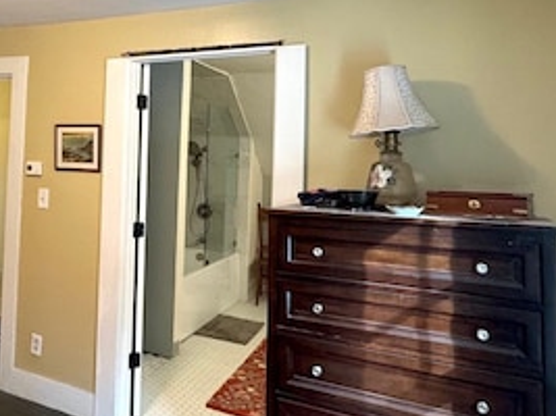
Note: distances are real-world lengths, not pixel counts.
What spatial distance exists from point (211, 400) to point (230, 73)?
300 cm

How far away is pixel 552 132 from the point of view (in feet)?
8.04

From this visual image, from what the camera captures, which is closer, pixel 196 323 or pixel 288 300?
pixel 288 300

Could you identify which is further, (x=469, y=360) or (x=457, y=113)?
(x=457, y=113)

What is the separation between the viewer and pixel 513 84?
2.46 m

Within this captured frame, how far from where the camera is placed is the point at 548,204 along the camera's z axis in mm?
2477

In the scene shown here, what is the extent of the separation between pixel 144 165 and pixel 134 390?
1333 millimetres

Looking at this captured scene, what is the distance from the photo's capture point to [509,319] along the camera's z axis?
198 centimetres

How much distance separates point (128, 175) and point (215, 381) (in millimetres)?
1670

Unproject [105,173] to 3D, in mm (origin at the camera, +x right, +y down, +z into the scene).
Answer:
(-1029, -195, 2911)

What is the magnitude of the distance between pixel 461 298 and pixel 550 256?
28cm

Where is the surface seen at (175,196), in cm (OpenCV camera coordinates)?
(-81, -9, 395)

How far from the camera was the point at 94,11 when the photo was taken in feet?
8.80

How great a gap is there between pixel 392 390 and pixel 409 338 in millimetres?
197

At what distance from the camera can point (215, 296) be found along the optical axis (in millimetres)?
5149

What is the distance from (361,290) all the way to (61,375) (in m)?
2.04

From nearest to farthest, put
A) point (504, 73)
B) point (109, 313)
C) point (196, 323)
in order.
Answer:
point (504, 73), point (109, 313), point (196, 323)

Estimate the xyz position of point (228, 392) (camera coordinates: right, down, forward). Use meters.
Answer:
(-0.40, 1.19, 3.66)

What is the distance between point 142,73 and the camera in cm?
293

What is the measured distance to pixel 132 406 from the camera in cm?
313

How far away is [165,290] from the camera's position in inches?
158

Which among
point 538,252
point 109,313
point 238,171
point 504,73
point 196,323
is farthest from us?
point 238,171

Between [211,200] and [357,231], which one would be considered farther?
[211,200]
